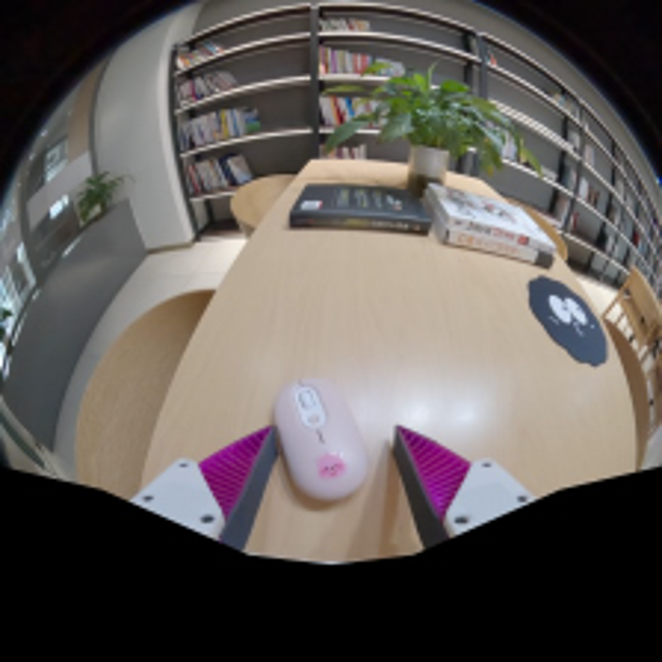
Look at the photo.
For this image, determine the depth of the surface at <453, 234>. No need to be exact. 38 centimeters
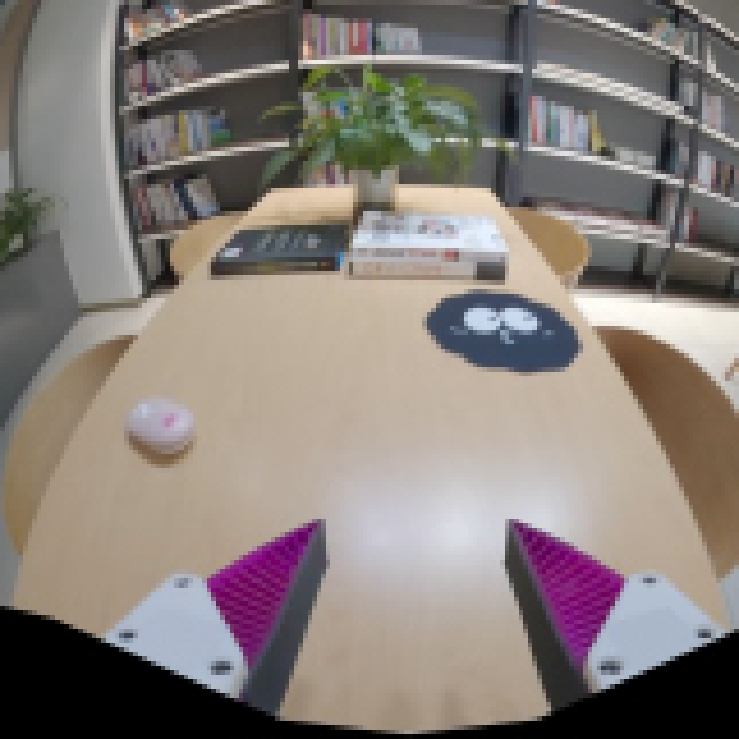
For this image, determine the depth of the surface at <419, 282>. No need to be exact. 65 centimeters
